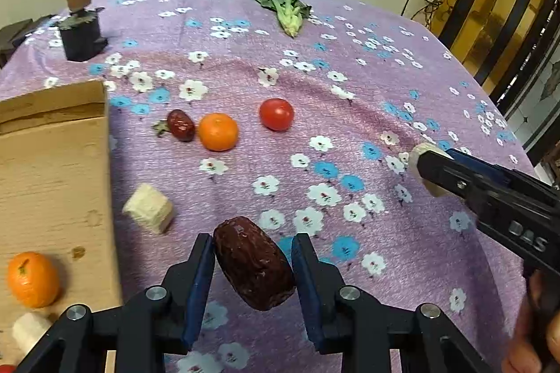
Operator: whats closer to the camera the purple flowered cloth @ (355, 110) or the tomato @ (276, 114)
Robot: It looks like the tomato is nearer.
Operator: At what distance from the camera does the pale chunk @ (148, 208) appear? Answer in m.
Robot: It's about 0.16 metres away.
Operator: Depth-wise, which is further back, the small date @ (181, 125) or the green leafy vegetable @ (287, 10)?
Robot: The green leafy vegetable is more distant.
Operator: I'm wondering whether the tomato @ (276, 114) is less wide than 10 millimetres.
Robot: no
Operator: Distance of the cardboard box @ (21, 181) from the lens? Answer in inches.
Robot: Maybe 7 inches.
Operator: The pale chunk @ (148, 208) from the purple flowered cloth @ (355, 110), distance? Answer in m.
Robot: Somewhere around 0.22 metres.
